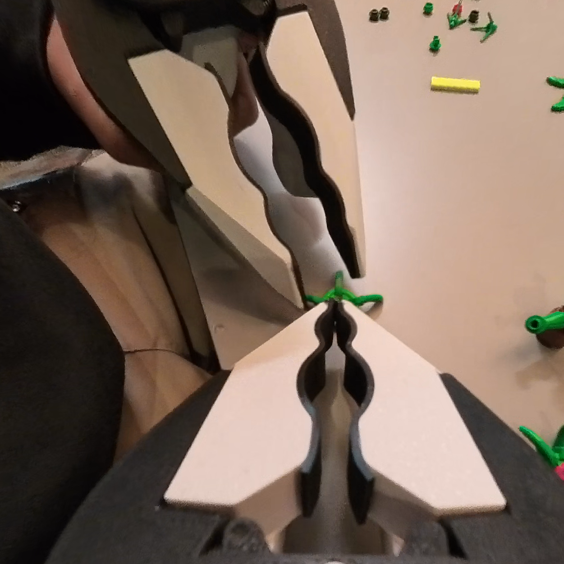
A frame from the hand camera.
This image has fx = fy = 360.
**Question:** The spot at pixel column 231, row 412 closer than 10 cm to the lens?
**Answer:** yes

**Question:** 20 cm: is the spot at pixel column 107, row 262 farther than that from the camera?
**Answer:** yes

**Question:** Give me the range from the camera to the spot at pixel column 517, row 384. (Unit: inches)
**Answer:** 5.7

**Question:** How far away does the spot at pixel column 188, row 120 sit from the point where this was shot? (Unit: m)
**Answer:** 0.140

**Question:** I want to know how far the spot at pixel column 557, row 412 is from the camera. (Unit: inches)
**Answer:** 5.3

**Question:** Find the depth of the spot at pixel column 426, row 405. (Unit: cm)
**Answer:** 7.7

